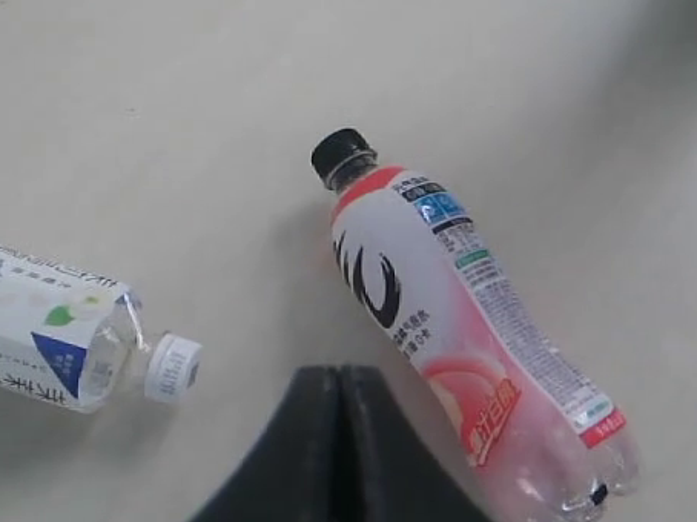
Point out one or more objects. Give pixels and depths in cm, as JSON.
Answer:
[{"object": "black cap", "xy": [340, 154], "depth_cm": 37.3}]

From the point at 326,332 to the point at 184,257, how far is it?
88 millimetres

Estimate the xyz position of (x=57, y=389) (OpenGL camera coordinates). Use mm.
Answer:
(-128, -56, -337)

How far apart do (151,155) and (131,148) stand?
0.013 m

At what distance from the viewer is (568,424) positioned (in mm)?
306

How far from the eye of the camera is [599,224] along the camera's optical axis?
0.409 meters

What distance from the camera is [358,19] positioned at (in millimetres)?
459

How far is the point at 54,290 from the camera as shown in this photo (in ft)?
1.119

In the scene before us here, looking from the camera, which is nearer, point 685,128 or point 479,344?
point 479,344

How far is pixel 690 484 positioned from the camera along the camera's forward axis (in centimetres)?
36.3

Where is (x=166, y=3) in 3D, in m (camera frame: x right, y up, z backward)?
(-0.114, 0.162, -0.467)

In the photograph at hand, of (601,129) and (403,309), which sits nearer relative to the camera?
(403,309)

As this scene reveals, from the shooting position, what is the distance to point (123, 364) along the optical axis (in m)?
0.366

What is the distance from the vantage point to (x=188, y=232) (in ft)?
1.354

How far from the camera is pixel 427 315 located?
33.0 cm

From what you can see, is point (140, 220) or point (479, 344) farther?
point (140, 220)

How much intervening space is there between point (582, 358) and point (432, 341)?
0.321ft

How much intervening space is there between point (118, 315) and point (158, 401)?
0.191 ft
